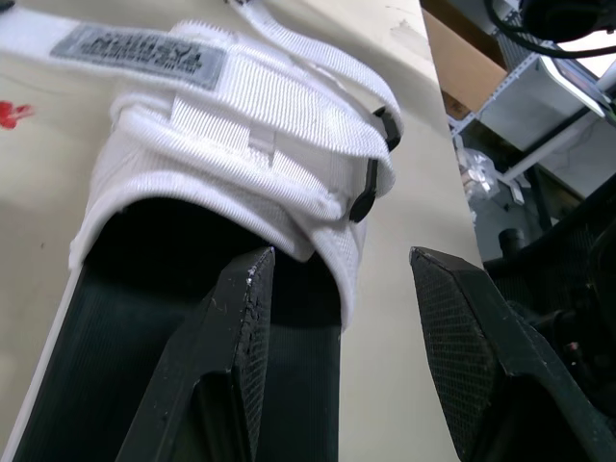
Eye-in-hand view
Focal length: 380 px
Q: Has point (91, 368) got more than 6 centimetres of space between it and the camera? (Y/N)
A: Y.
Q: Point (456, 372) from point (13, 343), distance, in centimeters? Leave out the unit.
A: 11.8
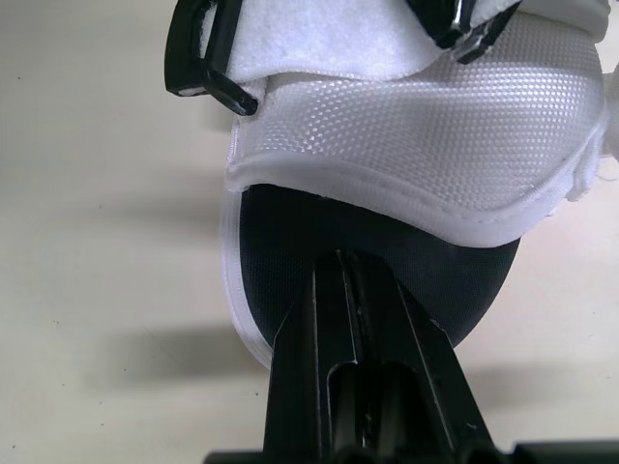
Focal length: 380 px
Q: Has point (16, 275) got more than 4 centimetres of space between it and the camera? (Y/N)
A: Y.
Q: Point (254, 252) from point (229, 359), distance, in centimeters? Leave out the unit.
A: 3.2
